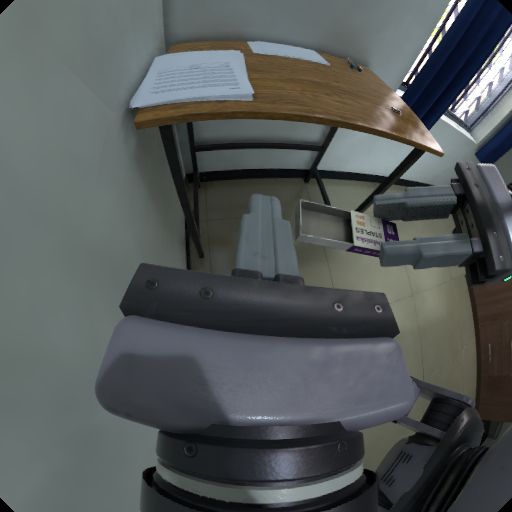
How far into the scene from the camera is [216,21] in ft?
1.161

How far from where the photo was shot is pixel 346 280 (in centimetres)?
107.0

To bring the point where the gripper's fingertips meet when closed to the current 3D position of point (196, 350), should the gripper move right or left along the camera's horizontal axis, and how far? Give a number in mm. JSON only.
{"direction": "left", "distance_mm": 19}

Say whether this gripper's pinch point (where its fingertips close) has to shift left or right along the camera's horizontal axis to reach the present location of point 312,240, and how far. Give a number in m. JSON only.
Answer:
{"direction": "right", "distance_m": 0.036}

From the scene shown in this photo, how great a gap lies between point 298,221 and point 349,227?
4.9 centimetres

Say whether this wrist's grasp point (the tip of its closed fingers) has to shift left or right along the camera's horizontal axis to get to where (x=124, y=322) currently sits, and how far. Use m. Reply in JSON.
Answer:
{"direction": "left", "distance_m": 0.041}

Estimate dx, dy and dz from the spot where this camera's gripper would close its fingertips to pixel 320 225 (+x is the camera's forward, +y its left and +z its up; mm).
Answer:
(9, -46, -8)

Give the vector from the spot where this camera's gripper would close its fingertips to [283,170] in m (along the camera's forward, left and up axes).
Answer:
(1.012, -0.156, 0.467)

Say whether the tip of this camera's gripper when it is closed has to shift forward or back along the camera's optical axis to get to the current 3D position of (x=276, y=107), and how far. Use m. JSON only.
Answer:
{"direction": "forward", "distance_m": 0.143}

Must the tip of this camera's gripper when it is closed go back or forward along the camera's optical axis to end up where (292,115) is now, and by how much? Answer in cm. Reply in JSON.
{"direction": "forward", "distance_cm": 14.6}

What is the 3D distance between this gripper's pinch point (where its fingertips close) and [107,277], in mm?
212

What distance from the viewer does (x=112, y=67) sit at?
0.169 metres

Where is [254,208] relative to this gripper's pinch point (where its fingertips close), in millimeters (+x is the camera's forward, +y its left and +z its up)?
(-26, 5, -3)

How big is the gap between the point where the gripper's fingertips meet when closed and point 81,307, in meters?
0.196

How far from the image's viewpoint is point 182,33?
37.1 cm

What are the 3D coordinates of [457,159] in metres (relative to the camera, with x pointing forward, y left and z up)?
(1.044, -1.652, 0.791)

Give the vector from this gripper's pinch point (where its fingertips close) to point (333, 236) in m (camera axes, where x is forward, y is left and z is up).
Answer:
(0.007, -0.056, -0.016)

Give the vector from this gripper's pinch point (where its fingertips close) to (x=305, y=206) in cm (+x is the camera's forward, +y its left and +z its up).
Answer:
(0.7, -3.4, 0.7)

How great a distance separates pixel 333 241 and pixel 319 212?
3.1 cm

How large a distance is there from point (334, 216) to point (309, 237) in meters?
0.040
